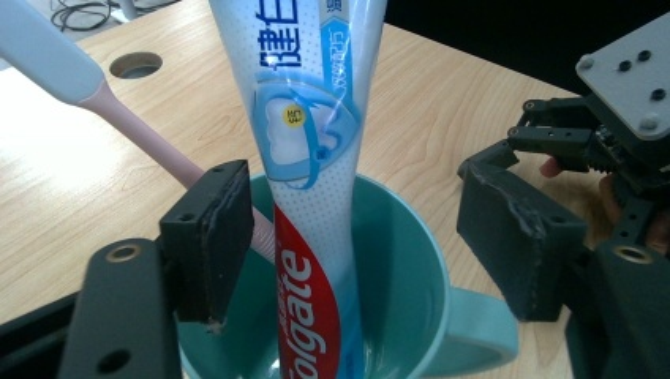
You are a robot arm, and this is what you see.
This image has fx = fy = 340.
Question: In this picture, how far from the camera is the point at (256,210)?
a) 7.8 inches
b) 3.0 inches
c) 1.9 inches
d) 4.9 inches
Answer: d

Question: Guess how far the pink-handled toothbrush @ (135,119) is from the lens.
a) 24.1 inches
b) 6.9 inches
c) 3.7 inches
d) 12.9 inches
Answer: c

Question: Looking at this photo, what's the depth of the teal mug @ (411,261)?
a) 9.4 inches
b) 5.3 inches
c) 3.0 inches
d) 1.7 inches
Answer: b

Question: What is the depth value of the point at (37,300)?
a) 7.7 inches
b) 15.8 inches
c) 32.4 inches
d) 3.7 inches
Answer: a

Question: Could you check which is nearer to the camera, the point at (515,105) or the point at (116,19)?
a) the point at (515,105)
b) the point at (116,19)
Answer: a

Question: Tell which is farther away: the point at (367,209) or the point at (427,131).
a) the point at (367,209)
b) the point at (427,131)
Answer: b

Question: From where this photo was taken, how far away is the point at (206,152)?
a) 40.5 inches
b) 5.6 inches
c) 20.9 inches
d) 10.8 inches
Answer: d

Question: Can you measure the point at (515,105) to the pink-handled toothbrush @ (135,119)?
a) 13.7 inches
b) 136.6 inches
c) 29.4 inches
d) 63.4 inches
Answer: a

